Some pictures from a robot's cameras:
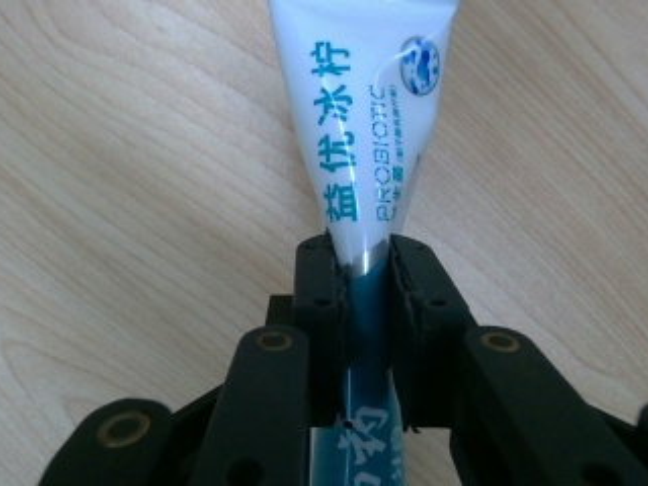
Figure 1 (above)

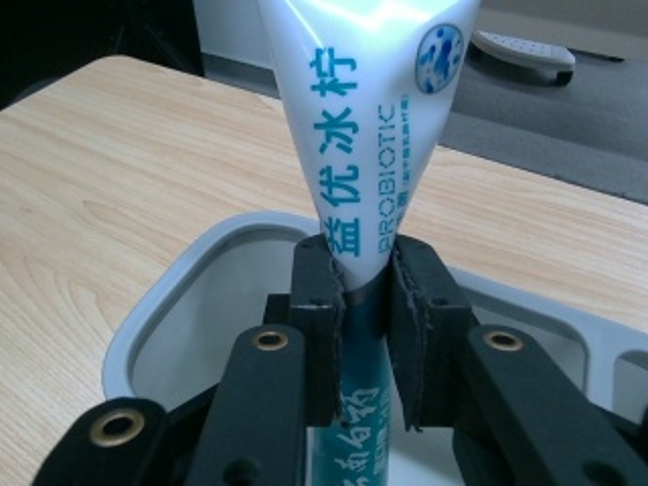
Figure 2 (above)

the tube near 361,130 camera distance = 2.9 inches
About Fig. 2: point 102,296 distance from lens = 10.2 inches
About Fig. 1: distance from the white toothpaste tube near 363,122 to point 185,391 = 4.5 inches
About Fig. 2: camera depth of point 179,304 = 5.2 inches
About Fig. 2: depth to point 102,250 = 11.1 inches
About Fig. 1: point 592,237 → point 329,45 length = 5.0 inches
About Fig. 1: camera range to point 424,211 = 6.2 inches
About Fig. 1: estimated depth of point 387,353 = 3.6 inches
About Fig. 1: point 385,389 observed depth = 3.6 inches
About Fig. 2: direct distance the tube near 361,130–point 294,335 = 1.4 inches
